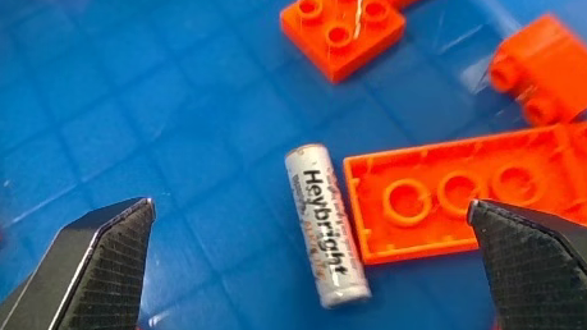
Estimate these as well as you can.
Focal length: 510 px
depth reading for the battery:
13.7 cm.
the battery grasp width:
1.2 cm.
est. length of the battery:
4.4 cm.
